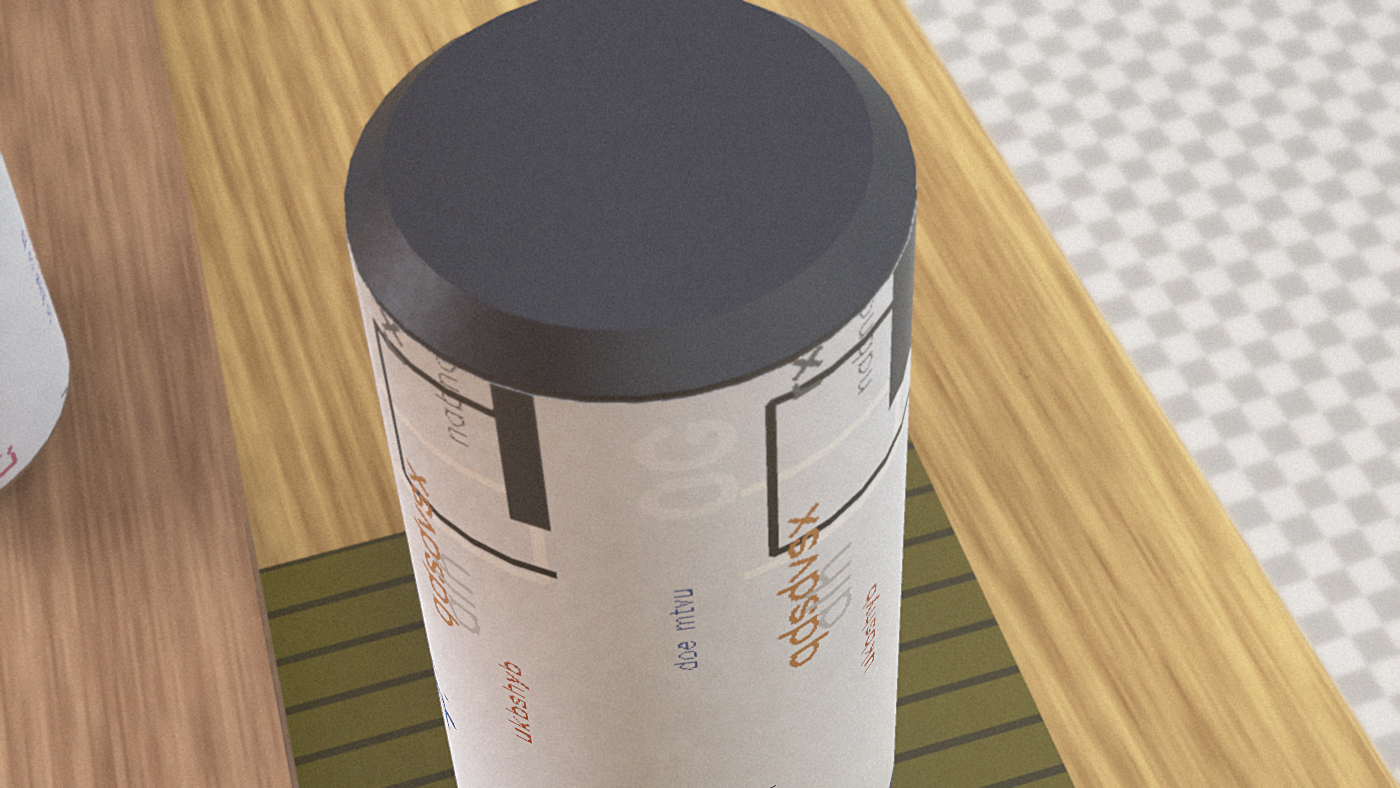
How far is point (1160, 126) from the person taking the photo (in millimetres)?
1464

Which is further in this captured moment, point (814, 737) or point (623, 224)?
point (814, 737)

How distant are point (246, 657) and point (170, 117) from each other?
0.362ft

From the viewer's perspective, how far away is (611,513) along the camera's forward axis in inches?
9.12

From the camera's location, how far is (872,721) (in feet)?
0.926

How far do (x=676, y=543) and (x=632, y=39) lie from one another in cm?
4.8

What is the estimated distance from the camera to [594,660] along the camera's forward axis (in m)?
0.251

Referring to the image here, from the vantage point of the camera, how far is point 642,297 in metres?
0.221

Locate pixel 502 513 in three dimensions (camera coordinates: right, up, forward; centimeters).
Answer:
(-1.8, -1.1, 23.7)

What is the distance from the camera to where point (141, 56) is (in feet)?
1.377

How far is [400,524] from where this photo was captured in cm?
37.6

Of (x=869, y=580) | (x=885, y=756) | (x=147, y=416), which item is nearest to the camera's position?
(x=869, y=580)

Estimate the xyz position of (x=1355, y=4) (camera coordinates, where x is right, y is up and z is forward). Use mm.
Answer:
(391, 233, 1525)

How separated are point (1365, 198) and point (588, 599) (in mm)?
1245

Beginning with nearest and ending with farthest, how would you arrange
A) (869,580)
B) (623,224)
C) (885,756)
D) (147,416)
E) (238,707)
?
(623,224) < (869,580) < (885,756) < (238,707) < (147,416)

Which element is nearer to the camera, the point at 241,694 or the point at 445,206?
the point at 445,206

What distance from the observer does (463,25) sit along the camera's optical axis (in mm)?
446

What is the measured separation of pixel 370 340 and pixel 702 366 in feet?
0.121

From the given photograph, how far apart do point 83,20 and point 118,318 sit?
6.9cm

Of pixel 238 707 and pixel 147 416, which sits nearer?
pixel 238 707

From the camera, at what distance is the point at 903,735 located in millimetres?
349

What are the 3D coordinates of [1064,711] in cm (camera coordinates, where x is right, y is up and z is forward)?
(5.0, -4.4, 35.1)

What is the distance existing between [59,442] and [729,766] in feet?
0.466
